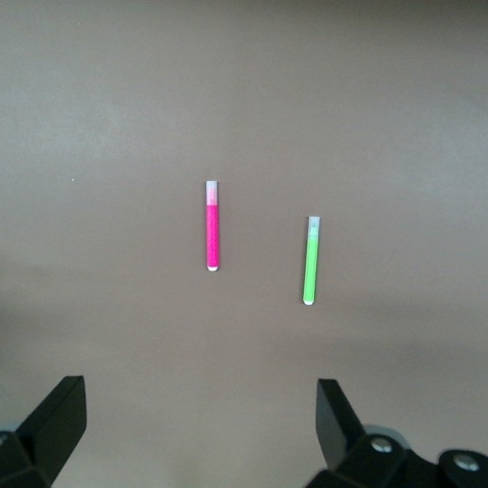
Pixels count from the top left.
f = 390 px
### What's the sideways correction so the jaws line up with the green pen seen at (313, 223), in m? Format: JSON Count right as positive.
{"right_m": 0.136}

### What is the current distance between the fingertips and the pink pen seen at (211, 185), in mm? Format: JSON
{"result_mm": 439}

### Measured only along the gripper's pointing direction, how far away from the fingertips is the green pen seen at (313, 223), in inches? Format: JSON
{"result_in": 16.6}

